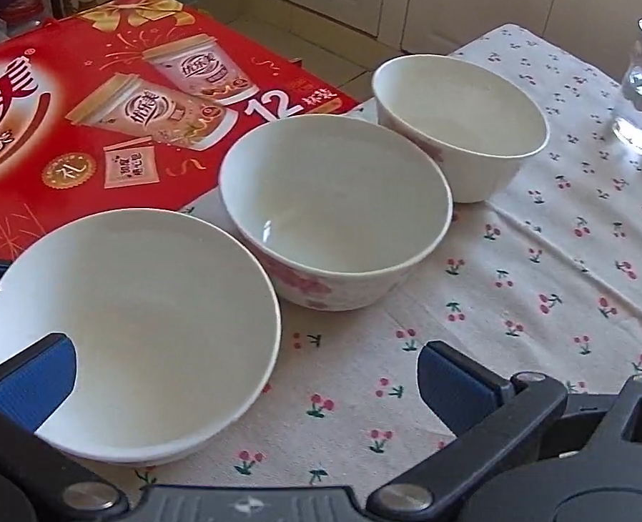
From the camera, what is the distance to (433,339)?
10.16 inches

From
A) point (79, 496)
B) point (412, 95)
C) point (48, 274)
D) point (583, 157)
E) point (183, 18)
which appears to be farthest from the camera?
point (183, 18)

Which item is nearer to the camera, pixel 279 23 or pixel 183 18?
pixel 183 18

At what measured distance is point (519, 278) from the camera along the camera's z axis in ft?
0.948

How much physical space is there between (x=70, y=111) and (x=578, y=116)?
1.413 ft

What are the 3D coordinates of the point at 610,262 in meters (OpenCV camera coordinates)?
(0.188, 0.004, 0.307)

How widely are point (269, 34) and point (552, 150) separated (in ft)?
4.579

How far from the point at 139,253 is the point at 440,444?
15.5 cm

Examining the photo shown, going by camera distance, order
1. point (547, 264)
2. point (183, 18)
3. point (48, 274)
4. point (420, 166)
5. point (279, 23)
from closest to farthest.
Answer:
point (48, 274) < point (420, 166) < point (547, 264) < point (183, 18) < point (279, 23)

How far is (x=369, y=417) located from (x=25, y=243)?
9.02 inches

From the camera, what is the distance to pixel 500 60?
45.7 centimetres

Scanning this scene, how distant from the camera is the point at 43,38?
1.491ft

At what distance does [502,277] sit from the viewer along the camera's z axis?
28.8 centimetres

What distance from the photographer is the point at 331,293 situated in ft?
0.739

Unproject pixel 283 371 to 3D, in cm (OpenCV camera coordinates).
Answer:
(-1.6, 5.0, 23.6)

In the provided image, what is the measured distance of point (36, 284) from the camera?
19.3cm

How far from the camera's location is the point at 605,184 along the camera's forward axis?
358 millimetres

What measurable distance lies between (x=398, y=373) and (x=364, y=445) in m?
0.040

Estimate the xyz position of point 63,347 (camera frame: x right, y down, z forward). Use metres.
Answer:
(-0.061, 0.022, 0.116)

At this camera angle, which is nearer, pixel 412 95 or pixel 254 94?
pixel 412 95

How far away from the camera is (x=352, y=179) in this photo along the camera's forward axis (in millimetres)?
283

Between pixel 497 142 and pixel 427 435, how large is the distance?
0.197 m

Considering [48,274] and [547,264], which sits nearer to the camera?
[48,274]
